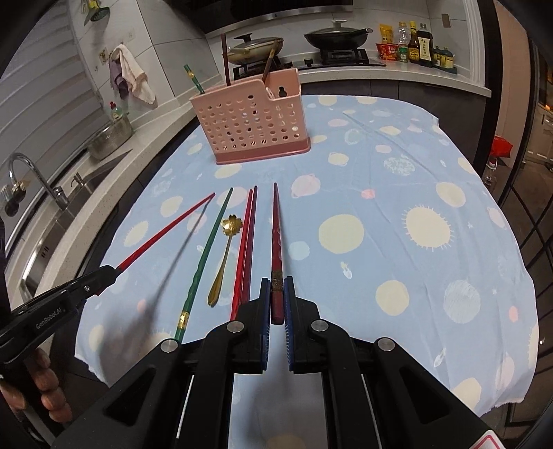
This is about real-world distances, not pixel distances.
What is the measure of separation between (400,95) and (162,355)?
0.97 meters

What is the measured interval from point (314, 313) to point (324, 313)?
0.11 meters

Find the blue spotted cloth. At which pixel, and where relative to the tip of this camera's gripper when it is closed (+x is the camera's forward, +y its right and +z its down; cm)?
[397,215], offset (9.7, 14.1, -5.7)

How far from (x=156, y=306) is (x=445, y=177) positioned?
44.1 centimetres

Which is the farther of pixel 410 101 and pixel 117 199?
pixel 410 101

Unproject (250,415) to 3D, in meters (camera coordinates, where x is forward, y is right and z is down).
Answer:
(0.129, -0.023, 0.153)

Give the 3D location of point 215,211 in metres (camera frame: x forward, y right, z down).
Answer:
(0.304, -0.092, -0.030)

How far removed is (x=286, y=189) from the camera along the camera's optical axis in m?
0.30

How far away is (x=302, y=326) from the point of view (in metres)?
0.07

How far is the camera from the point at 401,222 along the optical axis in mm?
218

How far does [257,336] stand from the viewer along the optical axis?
0.227ft

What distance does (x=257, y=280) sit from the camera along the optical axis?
21.5cm

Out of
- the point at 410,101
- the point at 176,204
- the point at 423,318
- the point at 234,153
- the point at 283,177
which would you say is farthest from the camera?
the point at 410,101

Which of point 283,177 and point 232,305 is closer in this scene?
point 232,305

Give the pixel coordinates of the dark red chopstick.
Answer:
(276, 238)

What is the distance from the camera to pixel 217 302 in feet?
0.69

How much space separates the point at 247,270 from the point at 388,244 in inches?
6.03

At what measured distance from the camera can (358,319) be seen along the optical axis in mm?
167

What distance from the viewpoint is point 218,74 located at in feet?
3.56
